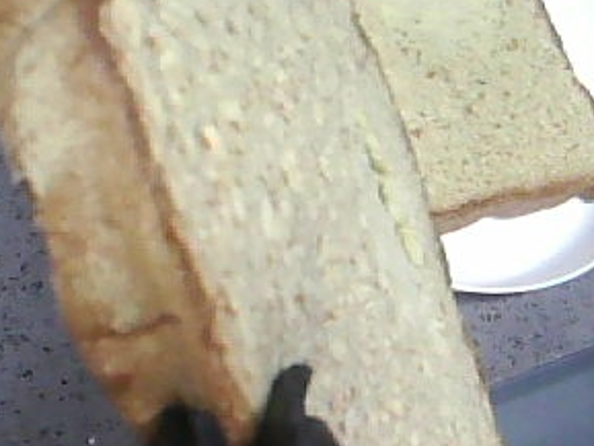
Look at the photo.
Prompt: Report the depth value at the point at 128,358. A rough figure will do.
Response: 12 cm

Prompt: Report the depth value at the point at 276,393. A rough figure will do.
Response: 12 cm

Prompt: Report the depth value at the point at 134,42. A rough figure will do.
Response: 12 cm

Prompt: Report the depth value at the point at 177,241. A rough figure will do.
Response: 11 cm

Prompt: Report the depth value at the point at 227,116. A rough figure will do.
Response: 13 cm

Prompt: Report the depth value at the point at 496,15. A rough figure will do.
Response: 37 cm

